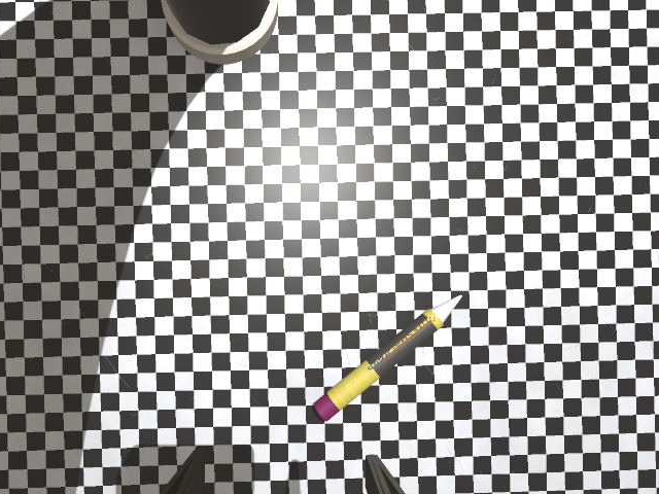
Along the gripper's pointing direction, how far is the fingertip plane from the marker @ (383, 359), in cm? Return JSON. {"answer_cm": 18.6}
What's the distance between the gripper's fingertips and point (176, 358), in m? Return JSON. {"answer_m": 0.219}
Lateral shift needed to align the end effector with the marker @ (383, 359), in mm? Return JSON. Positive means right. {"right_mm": 75}
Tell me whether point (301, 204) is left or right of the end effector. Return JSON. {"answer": "right"}
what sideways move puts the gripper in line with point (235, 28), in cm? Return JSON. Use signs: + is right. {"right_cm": -3.7}
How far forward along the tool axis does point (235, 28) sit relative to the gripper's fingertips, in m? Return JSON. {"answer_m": 0.164}
